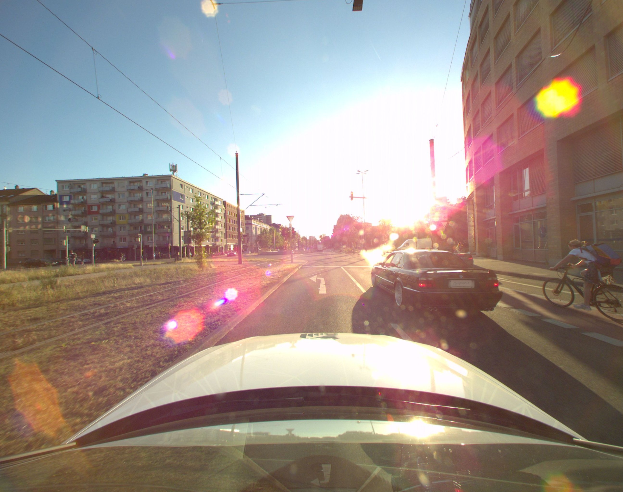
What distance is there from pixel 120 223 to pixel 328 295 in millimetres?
72617

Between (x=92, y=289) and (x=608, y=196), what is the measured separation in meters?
23.8

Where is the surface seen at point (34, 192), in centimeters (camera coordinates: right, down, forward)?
(-7980, -1465, 6619)

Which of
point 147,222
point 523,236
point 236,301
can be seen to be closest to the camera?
point 236,301

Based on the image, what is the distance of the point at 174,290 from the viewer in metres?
9.31

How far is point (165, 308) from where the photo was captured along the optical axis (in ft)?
19.3

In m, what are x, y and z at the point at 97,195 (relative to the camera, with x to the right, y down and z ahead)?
(-55.76, -12.28, 59.65)

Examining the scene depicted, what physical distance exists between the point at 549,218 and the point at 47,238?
9495 cm

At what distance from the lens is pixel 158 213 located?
58.9m

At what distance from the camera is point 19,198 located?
62.7 meters

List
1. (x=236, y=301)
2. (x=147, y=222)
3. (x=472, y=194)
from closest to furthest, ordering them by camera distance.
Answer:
(x=236, y=301)
(x=472, y=194)
(x=147, y=222)

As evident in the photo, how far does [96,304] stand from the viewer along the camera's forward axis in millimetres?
7049

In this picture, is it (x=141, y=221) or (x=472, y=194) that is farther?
(x=141, y=221)

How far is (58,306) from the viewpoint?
22.6ft

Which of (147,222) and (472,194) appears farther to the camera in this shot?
(147,222)

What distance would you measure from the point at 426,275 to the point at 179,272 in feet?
50.6

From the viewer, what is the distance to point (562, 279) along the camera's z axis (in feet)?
17.9

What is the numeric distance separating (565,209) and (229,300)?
17457mm

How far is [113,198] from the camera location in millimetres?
59523

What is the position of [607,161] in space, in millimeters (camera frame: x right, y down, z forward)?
(13679, -3863, 10930)

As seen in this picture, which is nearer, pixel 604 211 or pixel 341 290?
pixel 341 290

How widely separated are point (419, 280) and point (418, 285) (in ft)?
0.37

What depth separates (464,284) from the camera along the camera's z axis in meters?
4.56
